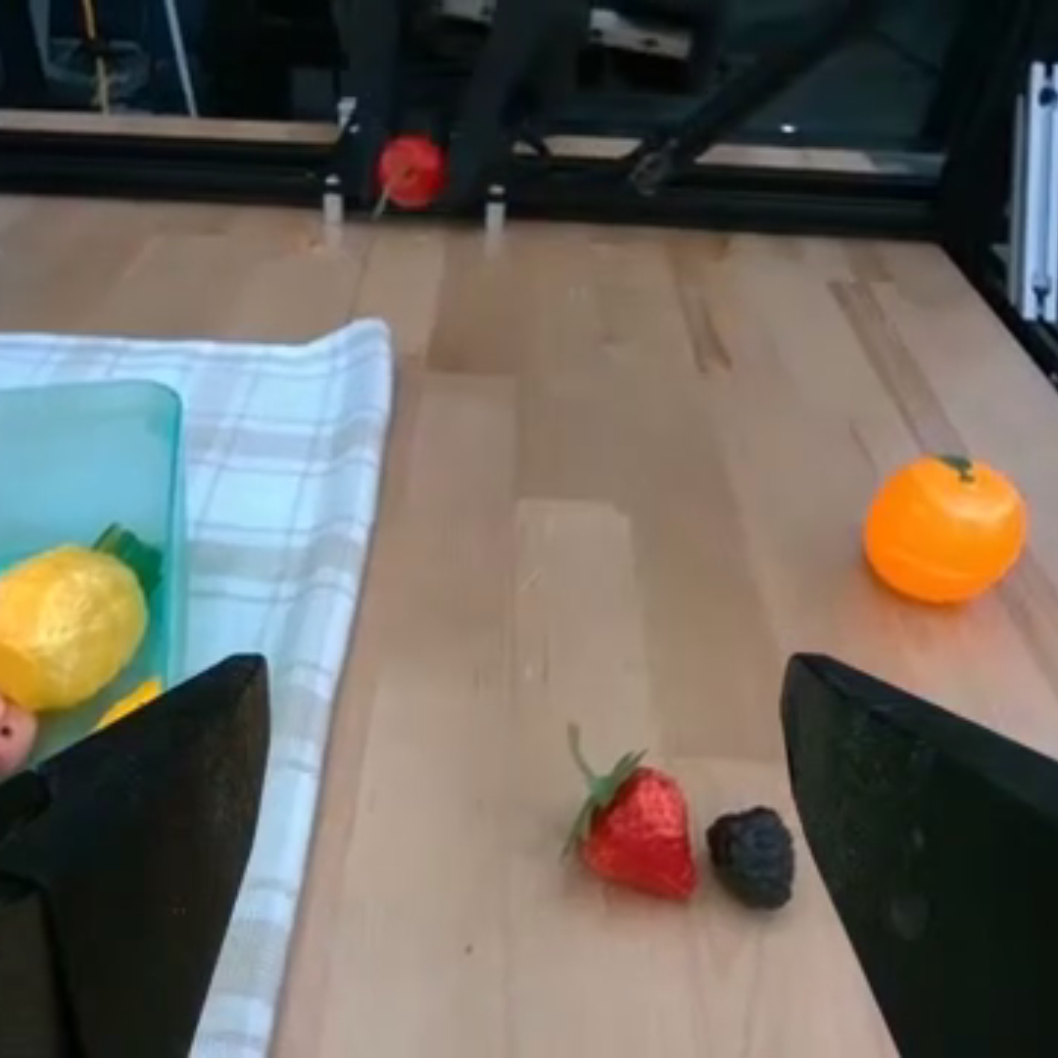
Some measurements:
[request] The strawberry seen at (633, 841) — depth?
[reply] 10.1 inches
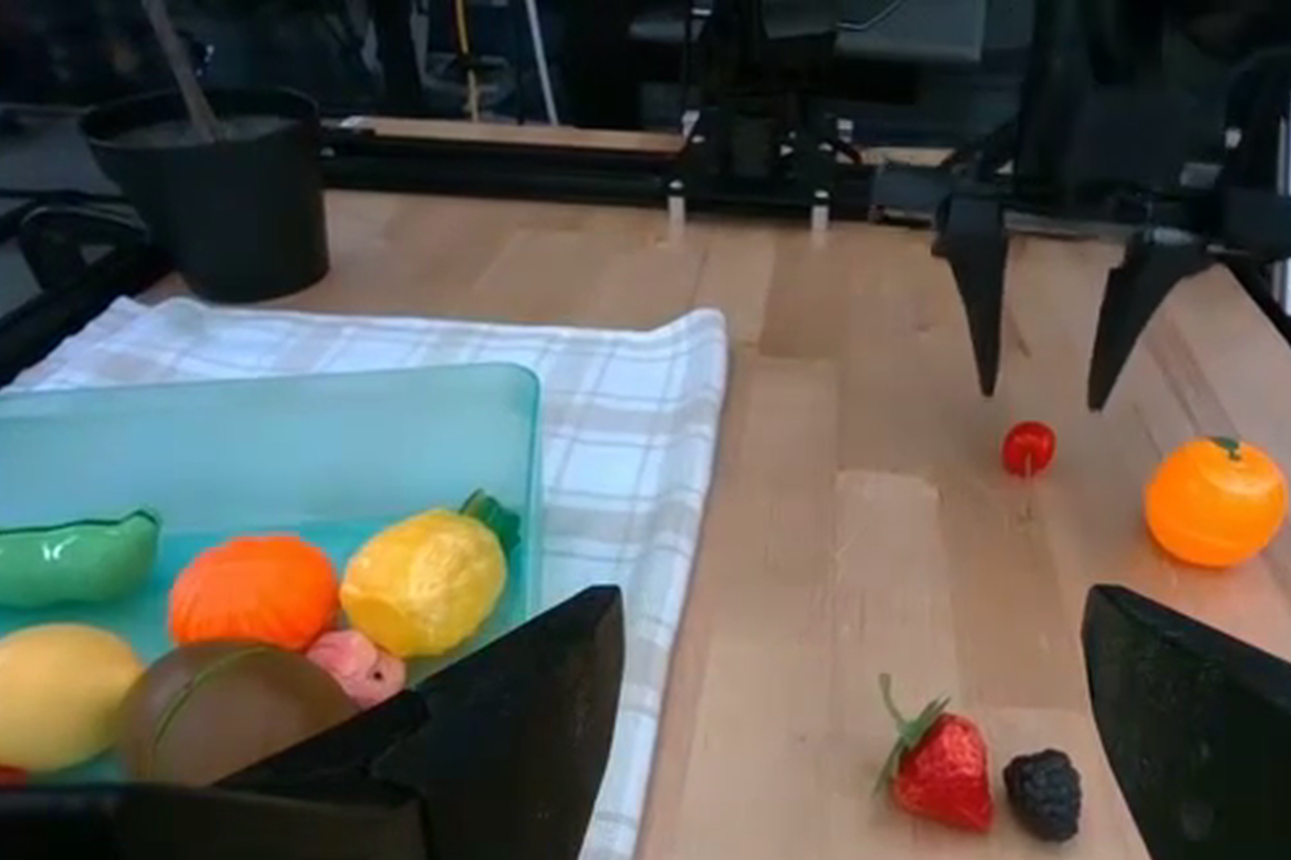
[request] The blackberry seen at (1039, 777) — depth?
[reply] 10.5 inches
